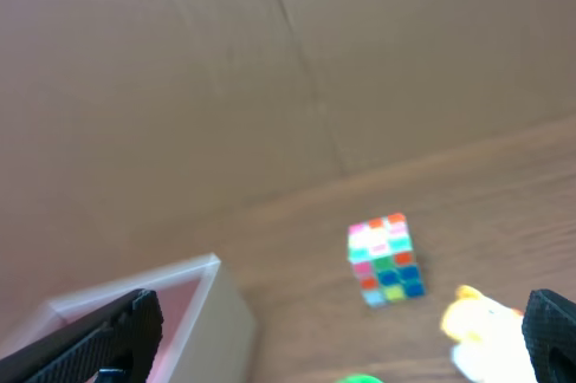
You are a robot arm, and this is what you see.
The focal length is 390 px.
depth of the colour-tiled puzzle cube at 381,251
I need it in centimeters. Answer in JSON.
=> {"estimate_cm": 34.0}
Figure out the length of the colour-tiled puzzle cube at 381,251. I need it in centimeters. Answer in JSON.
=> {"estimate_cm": 7.9}
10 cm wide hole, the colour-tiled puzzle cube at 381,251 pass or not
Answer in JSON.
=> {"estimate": true}
